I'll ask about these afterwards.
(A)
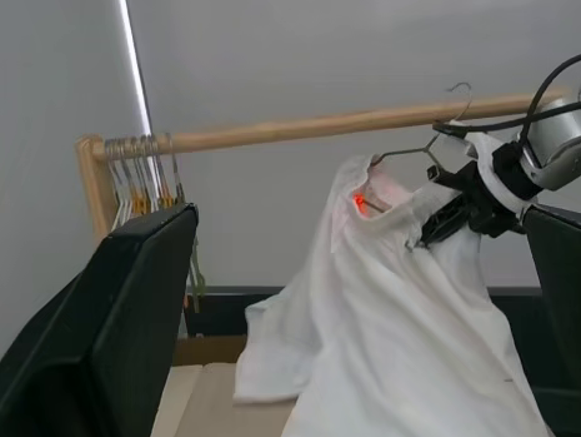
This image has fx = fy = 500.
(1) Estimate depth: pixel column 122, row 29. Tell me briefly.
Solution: About 128.4 cm.
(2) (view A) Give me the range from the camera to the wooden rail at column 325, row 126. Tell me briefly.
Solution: Somewhere near 60.5 cm.
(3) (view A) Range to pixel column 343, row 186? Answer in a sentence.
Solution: It's roughly 62.0 cm from the lens.
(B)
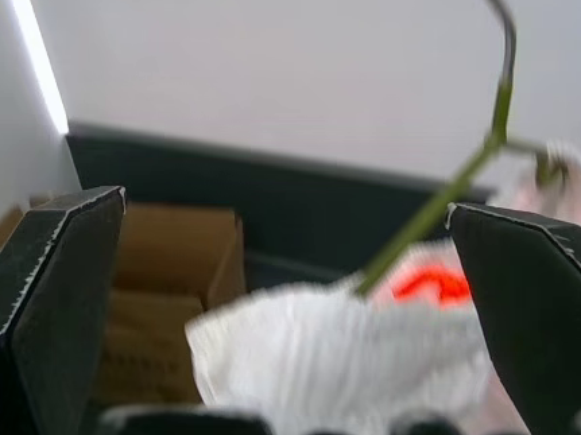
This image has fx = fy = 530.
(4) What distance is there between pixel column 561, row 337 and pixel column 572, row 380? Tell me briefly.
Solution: Estimated: 0.6 cm.
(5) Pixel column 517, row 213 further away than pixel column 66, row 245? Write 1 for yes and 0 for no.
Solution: 1
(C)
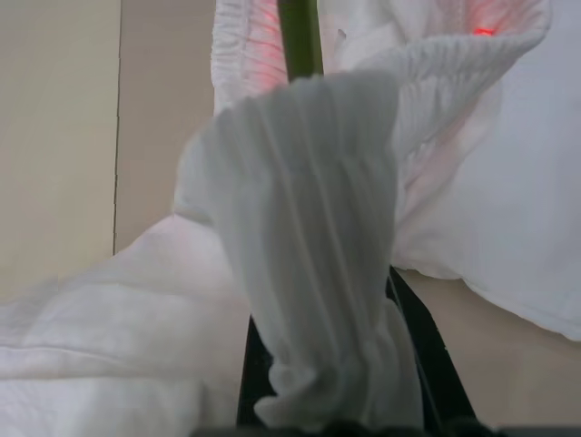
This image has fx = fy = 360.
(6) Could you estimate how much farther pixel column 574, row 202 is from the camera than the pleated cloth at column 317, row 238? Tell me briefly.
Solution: About 6.9 cm.
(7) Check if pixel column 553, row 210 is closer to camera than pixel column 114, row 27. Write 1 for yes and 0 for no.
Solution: 1
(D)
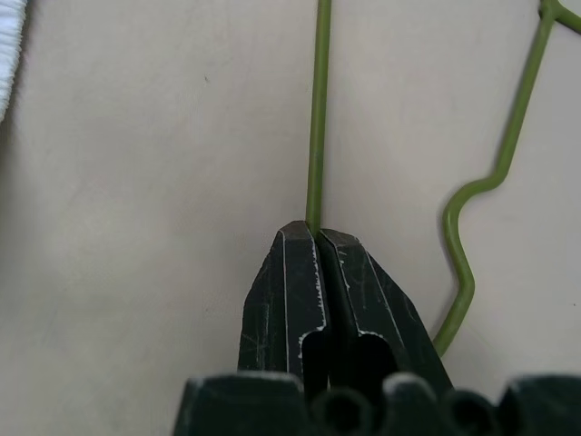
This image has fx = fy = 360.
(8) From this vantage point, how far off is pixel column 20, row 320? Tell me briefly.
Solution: Close to 9.0 cm.
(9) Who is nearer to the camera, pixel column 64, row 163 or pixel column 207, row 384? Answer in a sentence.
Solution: Pixel column 207, row 384 is nearer.
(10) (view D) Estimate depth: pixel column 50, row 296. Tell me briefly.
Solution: Somewhere near 9.2 cm.
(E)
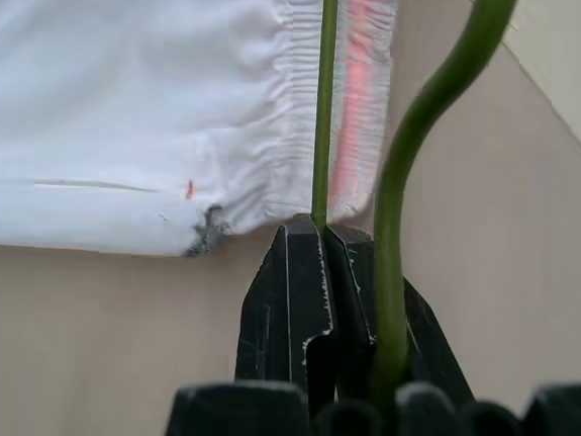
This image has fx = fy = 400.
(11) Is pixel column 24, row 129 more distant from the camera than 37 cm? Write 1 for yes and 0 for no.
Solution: 0
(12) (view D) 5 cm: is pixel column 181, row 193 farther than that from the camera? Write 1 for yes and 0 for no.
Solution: 1
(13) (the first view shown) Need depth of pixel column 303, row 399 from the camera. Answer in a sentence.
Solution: The depth is 53.2 cm.
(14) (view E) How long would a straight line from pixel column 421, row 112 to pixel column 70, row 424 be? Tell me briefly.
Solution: Just about 19.7 cm.
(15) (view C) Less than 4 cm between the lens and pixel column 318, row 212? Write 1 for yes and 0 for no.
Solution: 0
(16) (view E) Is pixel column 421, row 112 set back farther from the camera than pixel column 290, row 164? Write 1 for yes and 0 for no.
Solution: 0
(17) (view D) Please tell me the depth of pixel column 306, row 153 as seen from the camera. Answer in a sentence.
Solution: Its depth is about 10.9 cm.
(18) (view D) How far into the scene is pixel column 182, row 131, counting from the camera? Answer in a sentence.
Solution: Pixel column 182, row 131 sits about 10.3 cm away.
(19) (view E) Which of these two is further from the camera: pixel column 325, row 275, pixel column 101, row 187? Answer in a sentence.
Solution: Pixel column 101, row 187 is further.
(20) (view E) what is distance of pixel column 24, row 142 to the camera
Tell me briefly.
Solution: Roughly 19.0 cm.
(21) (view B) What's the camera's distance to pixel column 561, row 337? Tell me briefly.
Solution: Around 7.7 cm.
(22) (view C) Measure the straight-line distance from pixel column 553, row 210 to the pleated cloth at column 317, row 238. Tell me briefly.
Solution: Estimated: 11.3 cm.
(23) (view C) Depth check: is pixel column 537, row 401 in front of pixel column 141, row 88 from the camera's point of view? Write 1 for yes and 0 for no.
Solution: 1
